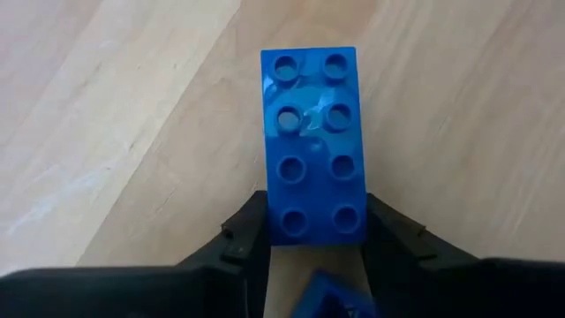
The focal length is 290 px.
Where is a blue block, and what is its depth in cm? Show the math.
Position in the image: (316, 193)
Edge pixels: (309, 48), (319, 244)
Size in the image = sqrt((319 - 309)^2 + (244 - 48)^2) = 196 px
Physical size ≈ 5.9 cm
Distance from the camera = focal length * physical size / size in the image = 290 * 5.9 / 196 = 8.7 cm
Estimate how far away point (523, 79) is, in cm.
9.3
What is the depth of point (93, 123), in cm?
9.4
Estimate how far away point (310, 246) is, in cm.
9.5
